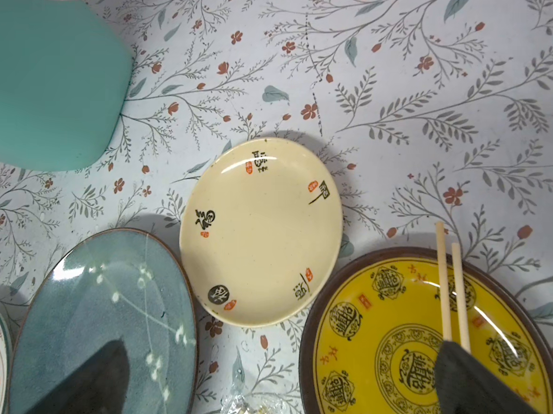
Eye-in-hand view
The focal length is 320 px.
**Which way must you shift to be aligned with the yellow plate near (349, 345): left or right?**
right

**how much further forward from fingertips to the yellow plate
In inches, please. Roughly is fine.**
4 inches

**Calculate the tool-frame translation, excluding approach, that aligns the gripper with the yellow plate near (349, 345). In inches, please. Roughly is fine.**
right 2 inches, then down 4 inches

